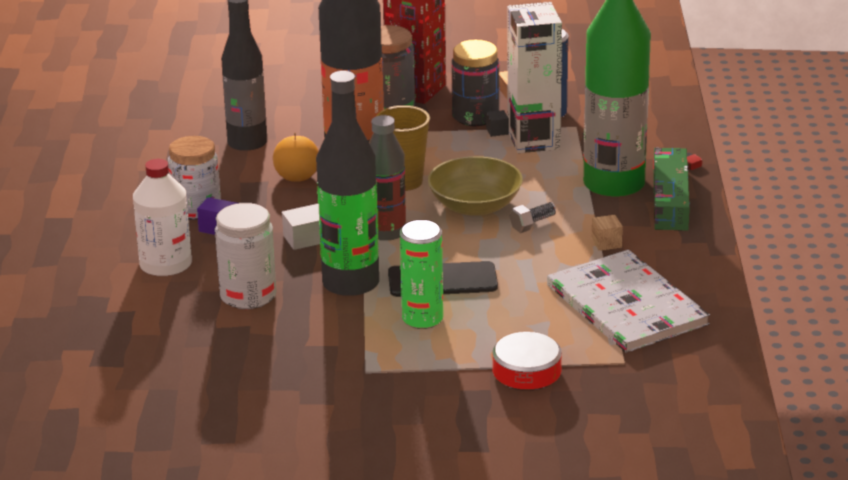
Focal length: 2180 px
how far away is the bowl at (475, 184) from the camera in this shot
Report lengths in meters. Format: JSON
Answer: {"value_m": 3.08}
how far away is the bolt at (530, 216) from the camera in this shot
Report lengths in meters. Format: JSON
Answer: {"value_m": 2.97}
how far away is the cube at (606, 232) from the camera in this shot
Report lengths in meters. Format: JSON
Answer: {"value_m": 2.92}
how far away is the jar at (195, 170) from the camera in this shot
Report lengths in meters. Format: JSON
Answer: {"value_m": 2.99}
